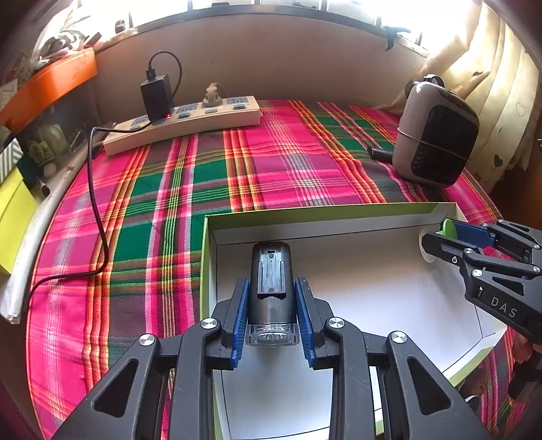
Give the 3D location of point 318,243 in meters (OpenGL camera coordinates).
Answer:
(0.038, -0.010, -0.161)

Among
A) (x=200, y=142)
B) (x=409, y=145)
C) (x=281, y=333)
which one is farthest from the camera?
(x=200, y=142)

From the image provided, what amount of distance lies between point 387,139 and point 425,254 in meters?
0.240

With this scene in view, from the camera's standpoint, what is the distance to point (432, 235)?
0.426 ft

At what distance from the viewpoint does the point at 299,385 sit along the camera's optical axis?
100 millimetres

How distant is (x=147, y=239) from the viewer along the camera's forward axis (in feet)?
0.519

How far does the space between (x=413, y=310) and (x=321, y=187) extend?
0.143m

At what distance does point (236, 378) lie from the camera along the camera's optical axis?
0.102 m

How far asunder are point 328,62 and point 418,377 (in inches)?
20.29

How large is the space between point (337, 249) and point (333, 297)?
0.131ft

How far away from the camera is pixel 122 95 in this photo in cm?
30.9

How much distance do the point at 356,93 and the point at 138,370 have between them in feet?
1.864

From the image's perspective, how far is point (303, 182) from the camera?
205 millimetres

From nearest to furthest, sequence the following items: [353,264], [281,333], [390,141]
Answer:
[281,333] → [353,264] → [390,141]

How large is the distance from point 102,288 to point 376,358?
193mm

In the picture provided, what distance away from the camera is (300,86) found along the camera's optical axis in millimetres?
382

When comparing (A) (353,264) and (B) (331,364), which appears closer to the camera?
(B) (331,364)

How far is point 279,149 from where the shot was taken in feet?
0.790

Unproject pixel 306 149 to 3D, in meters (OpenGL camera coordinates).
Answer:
(0.044, 0.102, -0.246)

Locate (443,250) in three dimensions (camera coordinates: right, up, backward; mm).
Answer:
(131, -16, -118)

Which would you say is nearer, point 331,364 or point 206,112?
point 331,364

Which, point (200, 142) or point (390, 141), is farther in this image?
point (390, 141)

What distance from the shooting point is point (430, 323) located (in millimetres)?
119
